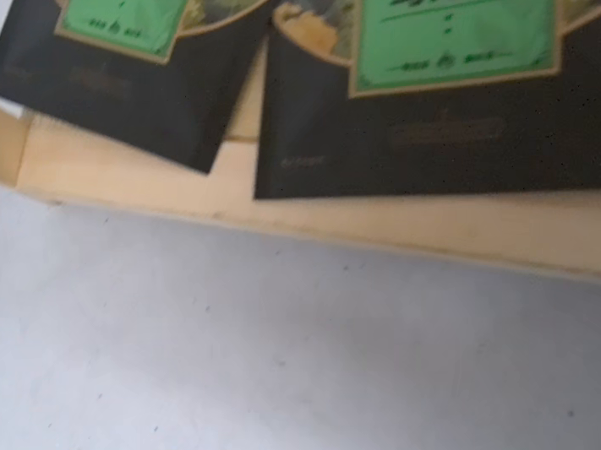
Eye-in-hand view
Please estimate how far point (482, 172) lies from point (300, 124). (in cm) Format: JSON
Answer: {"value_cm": 4.0}
Could you check which is nearer to the camera, point (63, 77) or point (482, 172)? Format: JSON
Answer: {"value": "point (482, 172)"}
Please estimate how far point (129, 326) lies from point (551, 384). (in cm) Format: JSON
Answer: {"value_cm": 10.9}
How far into the scene is point (300, 124), counting from the camera (cm)? Format: JSON
Answer: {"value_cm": 14.6}
